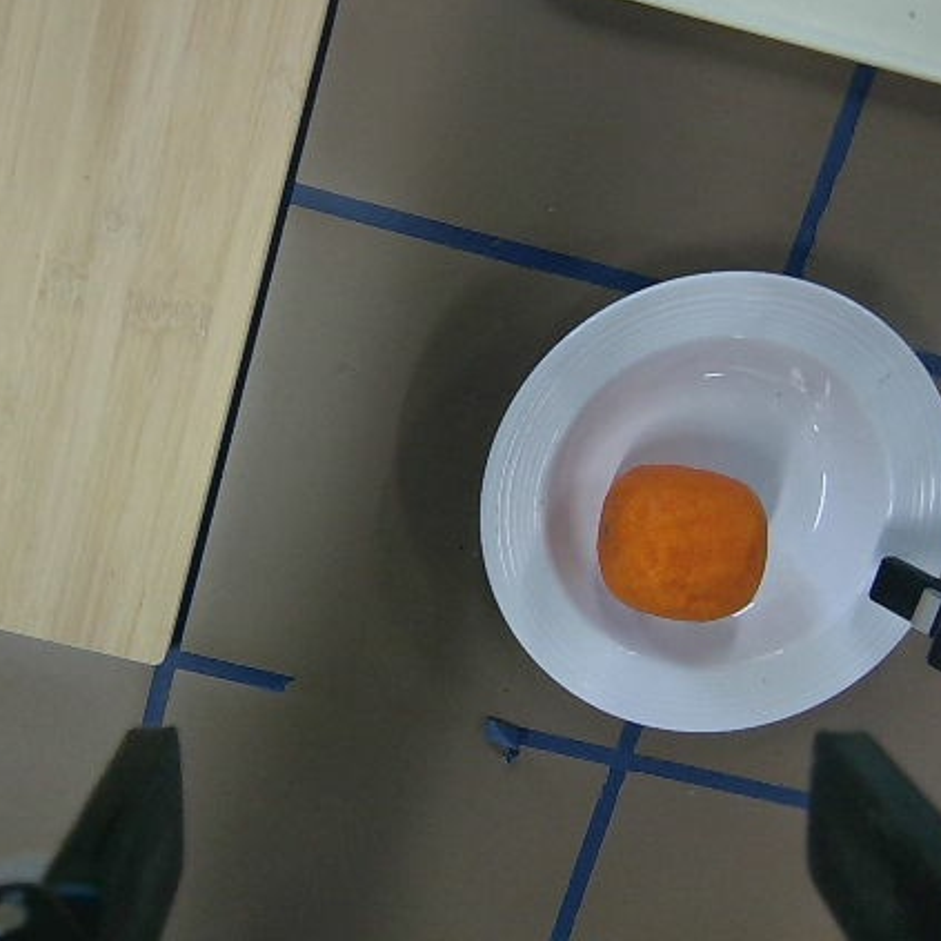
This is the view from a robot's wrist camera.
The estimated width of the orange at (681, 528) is 0.073 meters.
